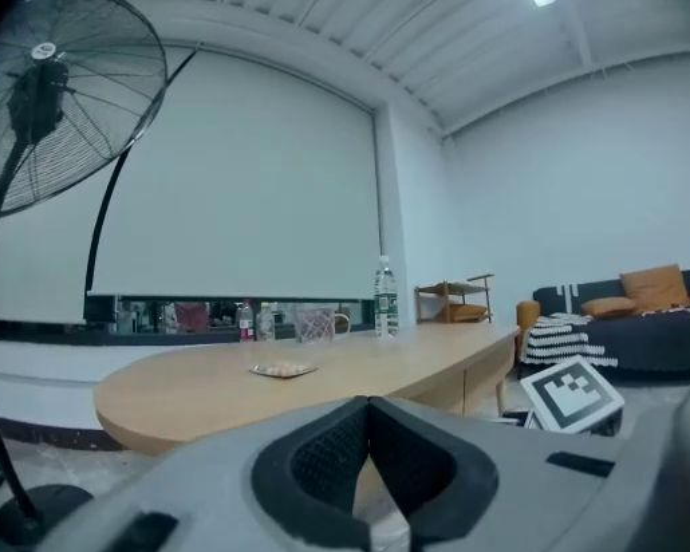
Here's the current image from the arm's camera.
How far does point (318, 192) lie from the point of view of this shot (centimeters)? 135.8 centimeters
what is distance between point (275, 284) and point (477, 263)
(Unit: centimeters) 194.7 centimeters
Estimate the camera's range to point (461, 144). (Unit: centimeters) 211.5 centimeters
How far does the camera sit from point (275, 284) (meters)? 1.098 meters
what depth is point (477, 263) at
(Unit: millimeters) 1876 millimeters
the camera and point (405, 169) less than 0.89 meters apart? no
